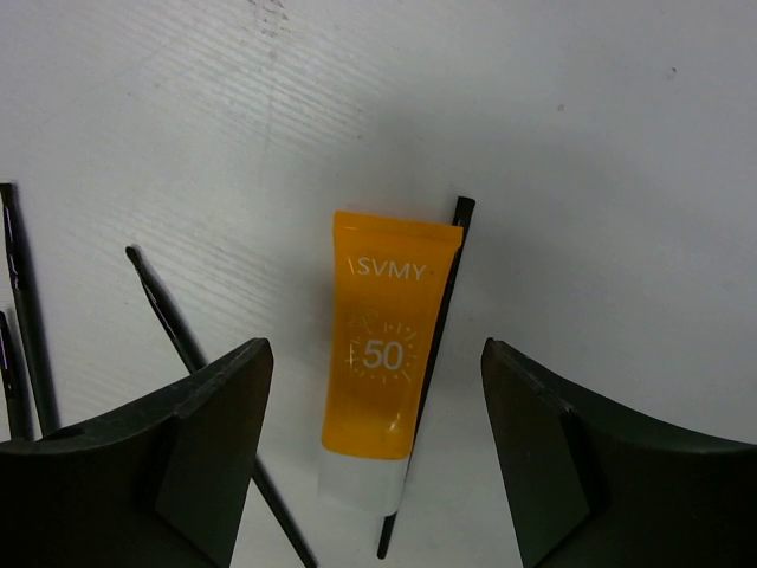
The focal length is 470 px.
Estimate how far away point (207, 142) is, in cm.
15.8
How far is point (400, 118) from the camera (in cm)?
15.8
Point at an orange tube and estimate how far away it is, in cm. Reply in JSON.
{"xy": [393, 263], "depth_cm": 15.8}
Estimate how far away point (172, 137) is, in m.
0.157
